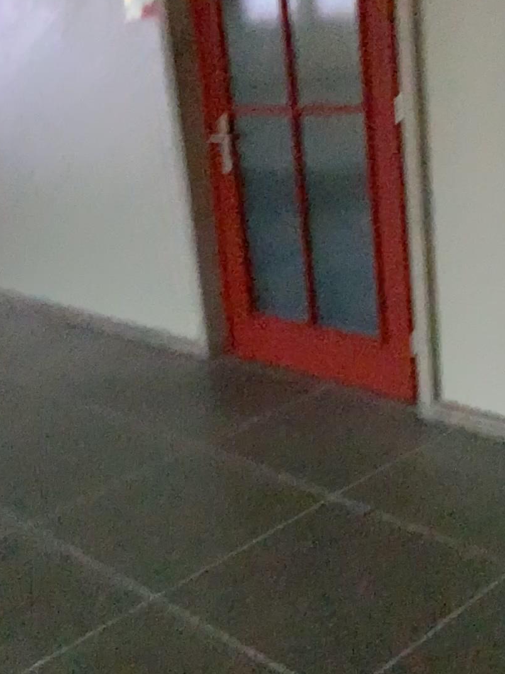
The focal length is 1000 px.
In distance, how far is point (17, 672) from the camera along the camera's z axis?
2435 mm

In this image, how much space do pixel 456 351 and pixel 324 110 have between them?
1.04 m

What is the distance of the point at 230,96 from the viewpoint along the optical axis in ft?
13.6

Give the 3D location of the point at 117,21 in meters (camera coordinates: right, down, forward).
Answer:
(-0.60, -1.41, 4.45)

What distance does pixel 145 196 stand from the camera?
464cm

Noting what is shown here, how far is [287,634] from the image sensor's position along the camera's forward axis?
246cm

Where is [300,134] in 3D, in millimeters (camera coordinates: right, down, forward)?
(189, -785, 3848)

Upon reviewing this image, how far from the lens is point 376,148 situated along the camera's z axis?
3.55 meters

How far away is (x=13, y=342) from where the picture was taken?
5.05 m

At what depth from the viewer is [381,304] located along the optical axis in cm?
374

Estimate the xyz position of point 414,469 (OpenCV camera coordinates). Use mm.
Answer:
(524, 427, 3238)

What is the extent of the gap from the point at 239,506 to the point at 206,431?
635 mm

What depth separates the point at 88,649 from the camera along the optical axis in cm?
249

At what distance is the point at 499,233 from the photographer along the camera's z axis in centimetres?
321

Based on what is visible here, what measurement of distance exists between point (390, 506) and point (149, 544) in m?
0.72
